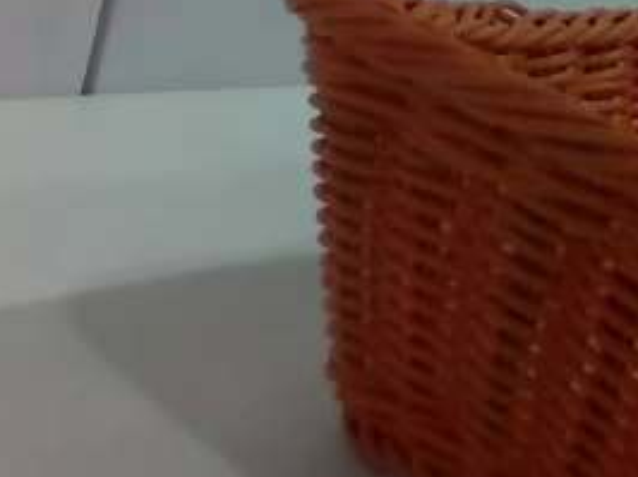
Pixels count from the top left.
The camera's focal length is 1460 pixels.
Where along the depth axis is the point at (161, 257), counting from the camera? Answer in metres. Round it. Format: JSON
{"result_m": 0.41}

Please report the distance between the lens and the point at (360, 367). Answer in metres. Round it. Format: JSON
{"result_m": 0.33}

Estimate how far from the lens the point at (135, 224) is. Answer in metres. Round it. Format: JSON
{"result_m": 0.42}

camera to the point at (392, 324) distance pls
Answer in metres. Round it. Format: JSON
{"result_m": 0.32}

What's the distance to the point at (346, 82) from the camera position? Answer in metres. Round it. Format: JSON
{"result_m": 0.29}

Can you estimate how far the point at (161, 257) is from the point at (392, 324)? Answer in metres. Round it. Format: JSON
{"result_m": 0.11}

